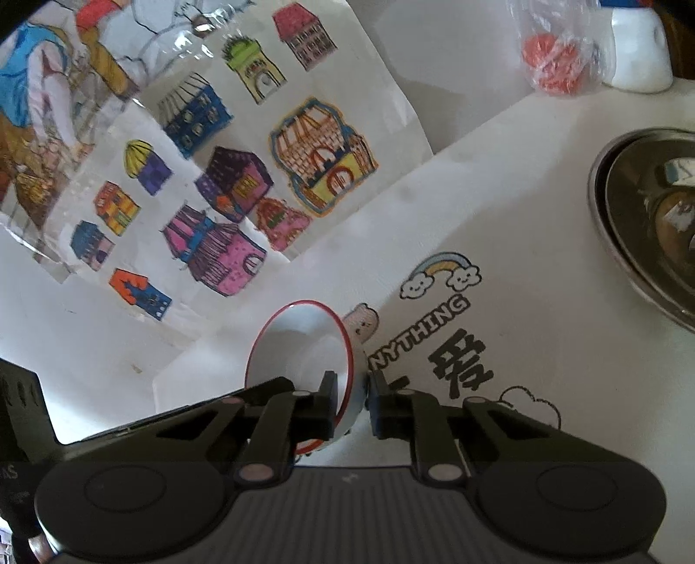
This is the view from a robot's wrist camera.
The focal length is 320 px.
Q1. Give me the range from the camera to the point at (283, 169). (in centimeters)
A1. 28.4 centimeters.

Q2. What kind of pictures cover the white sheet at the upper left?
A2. colourful cartoon houses

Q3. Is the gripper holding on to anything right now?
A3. Yes, it has a white cup with a red rim between its fingers.

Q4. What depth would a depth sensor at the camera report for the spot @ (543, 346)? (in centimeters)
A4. 15.4 centimeters.

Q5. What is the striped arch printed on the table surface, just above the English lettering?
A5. It is a cartoon rainbow with a smiling cloud at each end.

